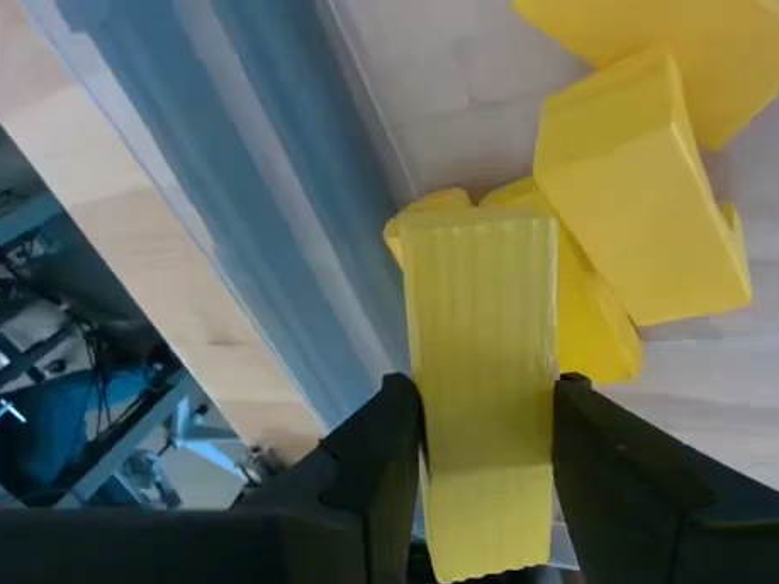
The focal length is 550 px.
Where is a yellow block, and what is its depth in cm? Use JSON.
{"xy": [618, 167], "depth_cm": 10.6}
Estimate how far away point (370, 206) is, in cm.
16.9
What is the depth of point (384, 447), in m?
0.077
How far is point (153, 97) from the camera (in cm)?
16.9
